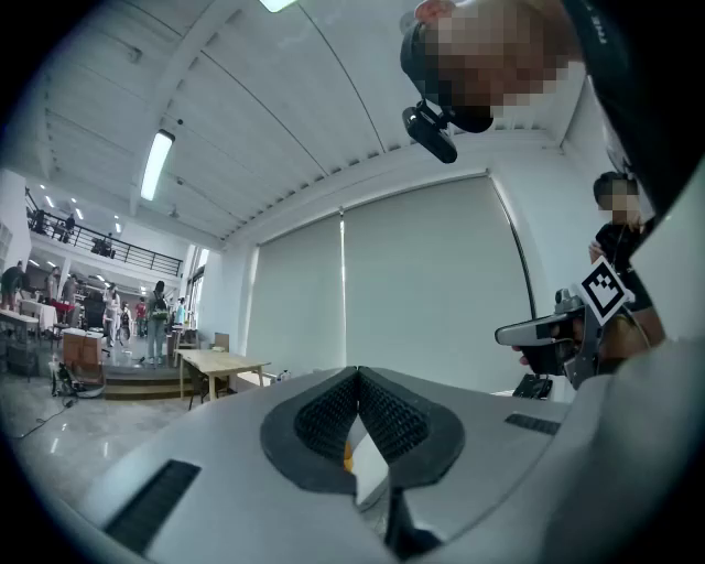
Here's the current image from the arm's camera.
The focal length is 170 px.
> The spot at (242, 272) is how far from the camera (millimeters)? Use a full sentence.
The spot at (242, 272) has a depth from the camera of 2405 mm.
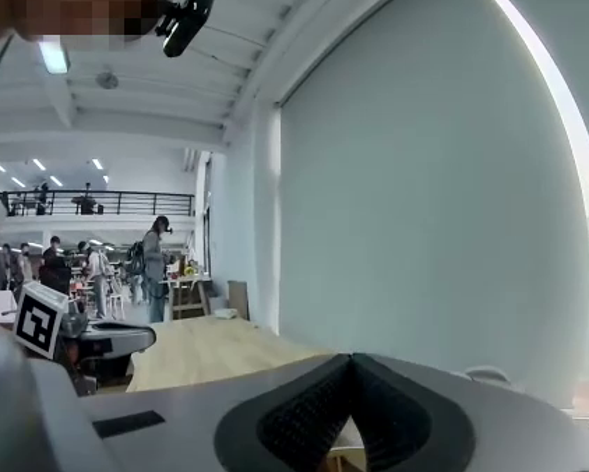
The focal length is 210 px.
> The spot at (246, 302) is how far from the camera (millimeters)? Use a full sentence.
The spot at (246, 302) has a depth from the camera of 1867 mm.
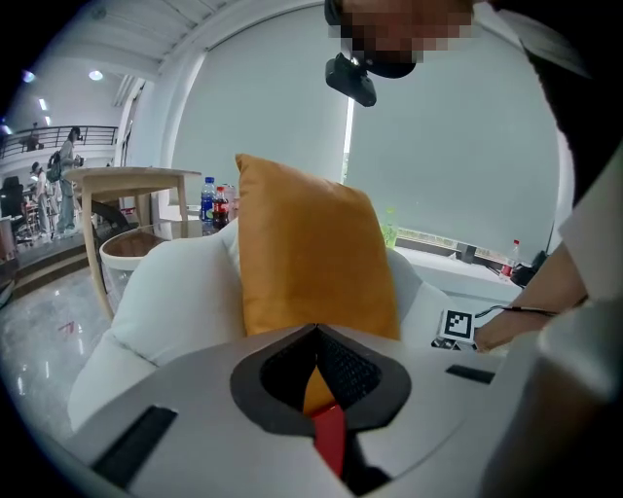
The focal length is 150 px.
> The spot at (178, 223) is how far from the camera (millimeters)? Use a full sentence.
The spot at (178, 223) has a depth from the camera of 618 mm.
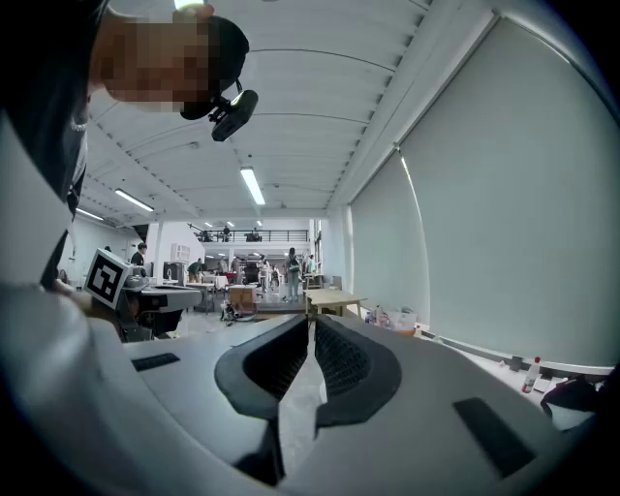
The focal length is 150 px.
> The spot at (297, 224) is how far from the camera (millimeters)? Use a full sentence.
The spot at (297, 224) has a depth from the camera of 5461 mm.
